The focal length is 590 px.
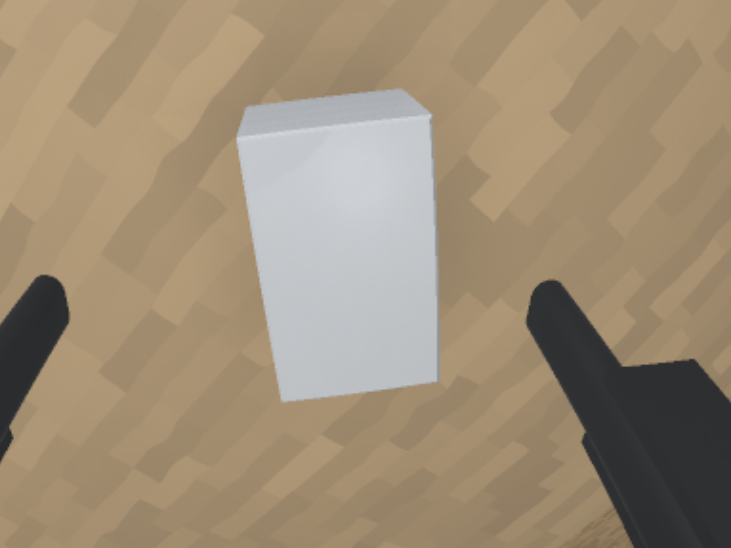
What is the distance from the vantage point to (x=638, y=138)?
0.208 m

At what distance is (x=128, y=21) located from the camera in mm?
166

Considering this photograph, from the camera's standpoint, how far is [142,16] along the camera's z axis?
0.544 feet

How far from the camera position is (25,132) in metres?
0.177

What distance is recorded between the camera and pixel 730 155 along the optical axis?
0.218 metres

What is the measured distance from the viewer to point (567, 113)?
20.0cm

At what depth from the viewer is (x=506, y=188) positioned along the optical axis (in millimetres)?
210

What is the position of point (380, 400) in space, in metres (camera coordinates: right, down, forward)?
(0.007, 0.054, 0.248)

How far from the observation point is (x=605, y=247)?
228 mm

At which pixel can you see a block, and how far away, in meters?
[344,239], 0.163 meters
